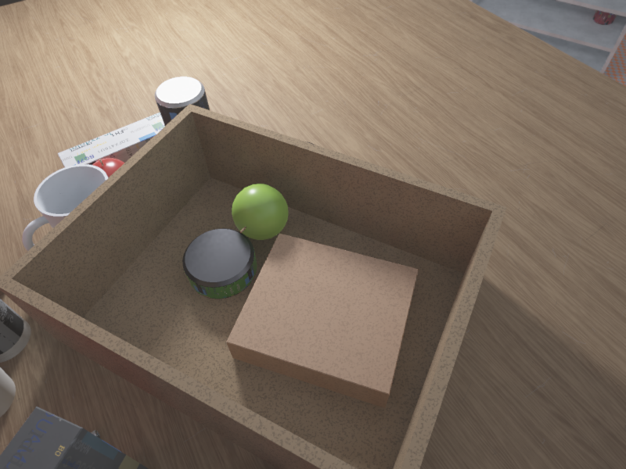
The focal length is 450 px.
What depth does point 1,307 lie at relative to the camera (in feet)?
1.529

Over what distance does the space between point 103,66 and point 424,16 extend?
65.6 cm

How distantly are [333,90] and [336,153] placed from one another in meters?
0.321

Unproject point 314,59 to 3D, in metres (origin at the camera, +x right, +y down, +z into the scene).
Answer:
(0.004, -0.334, 0.848)

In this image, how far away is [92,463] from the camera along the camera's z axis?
305mm

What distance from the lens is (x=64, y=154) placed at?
0.638 m

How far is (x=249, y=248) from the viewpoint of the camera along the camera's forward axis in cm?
53.0

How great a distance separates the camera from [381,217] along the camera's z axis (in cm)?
53.9

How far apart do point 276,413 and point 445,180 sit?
39.6 cm

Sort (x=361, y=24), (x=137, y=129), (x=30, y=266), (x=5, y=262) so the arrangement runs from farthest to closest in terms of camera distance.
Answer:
(x=361, y=24) → (x=137, y=129) → (x=5, y=262) → (x=30, y=266)

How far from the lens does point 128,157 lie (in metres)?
0.657

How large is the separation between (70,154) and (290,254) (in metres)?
0.371

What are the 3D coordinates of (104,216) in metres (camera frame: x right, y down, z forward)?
(-0.230, -0.020, 0.492)

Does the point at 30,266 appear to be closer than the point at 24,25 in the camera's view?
Yes

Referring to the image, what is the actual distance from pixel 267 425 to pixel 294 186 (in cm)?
32.0

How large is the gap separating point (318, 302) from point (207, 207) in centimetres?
23.7

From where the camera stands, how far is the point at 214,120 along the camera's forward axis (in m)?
0.555

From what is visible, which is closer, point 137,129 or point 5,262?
point 5,262

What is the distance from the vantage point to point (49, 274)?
45.2 centimetres

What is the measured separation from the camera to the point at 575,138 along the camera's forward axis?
69.3 centimetres

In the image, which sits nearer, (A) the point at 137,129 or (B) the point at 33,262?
(B) the point at 33,262

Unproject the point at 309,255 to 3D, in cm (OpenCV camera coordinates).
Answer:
(-0.4, 2.4, 51.4)

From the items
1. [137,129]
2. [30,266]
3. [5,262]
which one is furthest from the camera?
[137,129]
